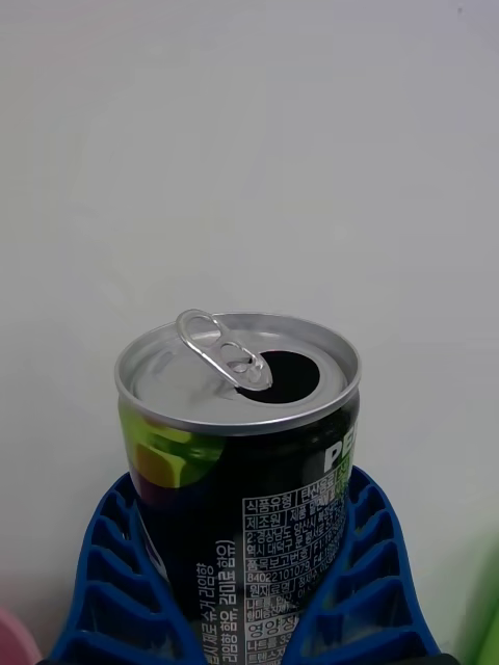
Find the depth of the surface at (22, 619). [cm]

25.7 cm

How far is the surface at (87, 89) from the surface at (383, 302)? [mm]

212 mm

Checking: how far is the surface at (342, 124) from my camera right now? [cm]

23.8 cm

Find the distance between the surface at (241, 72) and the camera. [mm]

215 mm

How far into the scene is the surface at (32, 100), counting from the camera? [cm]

18.9 cm

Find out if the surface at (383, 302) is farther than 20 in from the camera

nope

